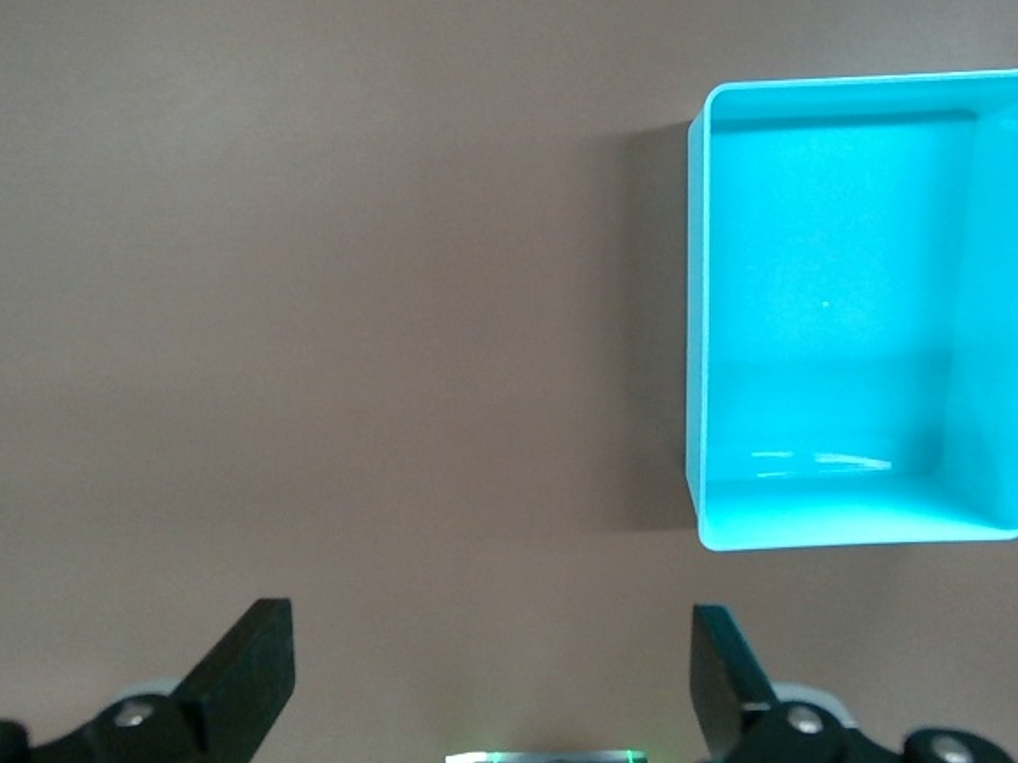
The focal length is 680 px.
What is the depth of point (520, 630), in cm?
63.0
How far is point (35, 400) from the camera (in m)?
0.58
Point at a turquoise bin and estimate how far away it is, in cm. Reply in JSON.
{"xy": [1015, 295], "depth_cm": 48.8}
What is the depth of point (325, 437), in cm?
58.4
